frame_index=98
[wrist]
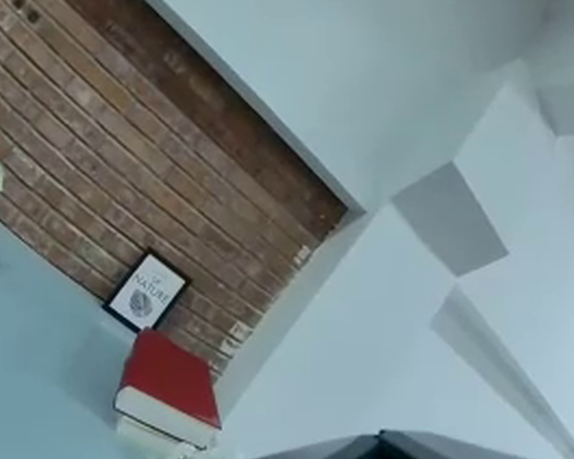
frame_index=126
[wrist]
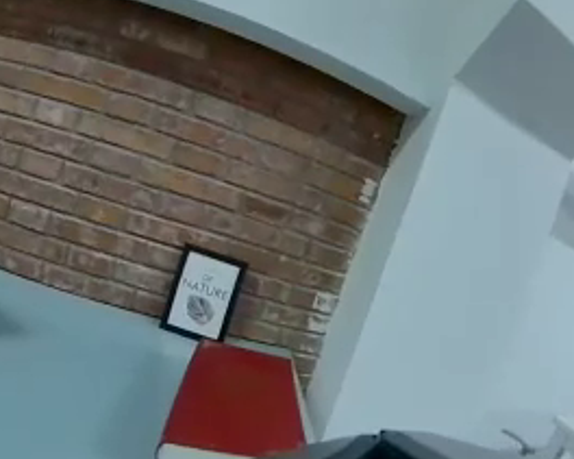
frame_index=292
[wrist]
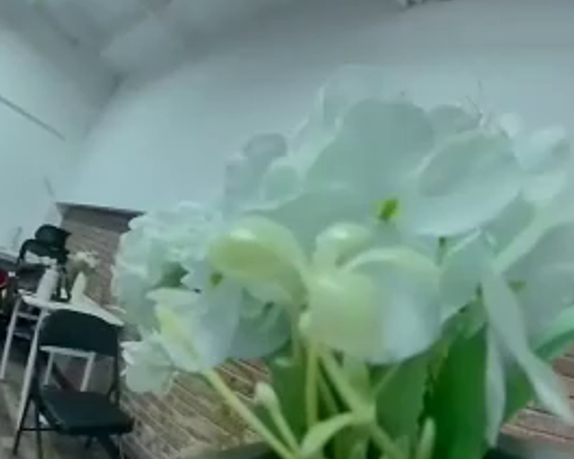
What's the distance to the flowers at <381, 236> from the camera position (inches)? 3.2 inches
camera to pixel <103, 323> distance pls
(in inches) 71.2 inches
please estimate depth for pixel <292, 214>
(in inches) 3.5 inches
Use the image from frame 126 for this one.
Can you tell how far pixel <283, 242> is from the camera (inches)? 32.2 inches
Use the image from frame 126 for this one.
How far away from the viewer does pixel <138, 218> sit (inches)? 30.6 inches
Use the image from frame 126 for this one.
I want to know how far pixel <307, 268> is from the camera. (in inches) 32.7 inches
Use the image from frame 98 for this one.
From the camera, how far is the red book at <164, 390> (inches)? 20.6 inches
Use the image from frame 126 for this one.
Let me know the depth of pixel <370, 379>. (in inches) 26.1 inches
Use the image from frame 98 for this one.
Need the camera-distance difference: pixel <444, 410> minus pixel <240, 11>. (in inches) 22.7 inches
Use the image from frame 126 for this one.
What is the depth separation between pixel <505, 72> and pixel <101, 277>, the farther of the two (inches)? 8.9 inches
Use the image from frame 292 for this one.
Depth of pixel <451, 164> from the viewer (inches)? 3.2 inches
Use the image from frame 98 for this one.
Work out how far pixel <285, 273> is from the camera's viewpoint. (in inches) 42.0 inches
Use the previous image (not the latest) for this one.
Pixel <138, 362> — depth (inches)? 23.7 inches
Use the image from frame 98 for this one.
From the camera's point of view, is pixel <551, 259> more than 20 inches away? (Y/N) Y
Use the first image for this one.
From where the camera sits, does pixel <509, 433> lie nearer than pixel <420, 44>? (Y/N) N
